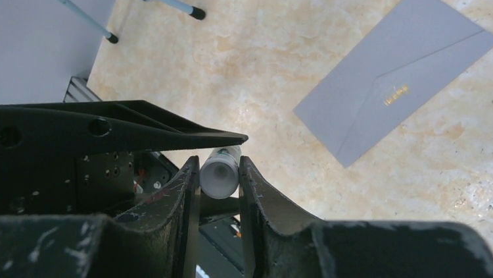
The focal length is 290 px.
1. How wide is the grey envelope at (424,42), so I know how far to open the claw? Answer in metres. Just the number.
0.111
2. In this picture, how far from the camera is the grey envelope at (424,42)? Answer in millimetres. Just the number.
343
